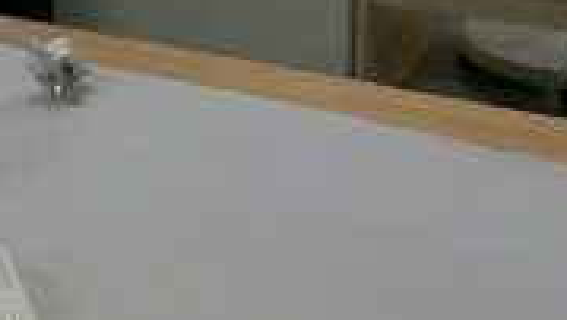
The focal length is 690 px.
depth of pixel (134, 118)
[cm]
It's 45.7cm away.
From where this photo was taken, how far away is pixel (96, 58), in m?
It's about 0.585m away.
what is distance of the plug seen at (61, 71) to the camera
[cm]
47.2cm from the camera.
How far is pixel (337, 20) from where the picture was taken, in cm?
Roughly 152.3cm from the viewpoint.
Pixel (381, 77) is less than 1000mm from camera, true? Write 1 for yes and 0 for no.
0
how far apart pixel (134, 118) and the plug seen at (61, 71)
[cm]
Best guess: 6.5cm.
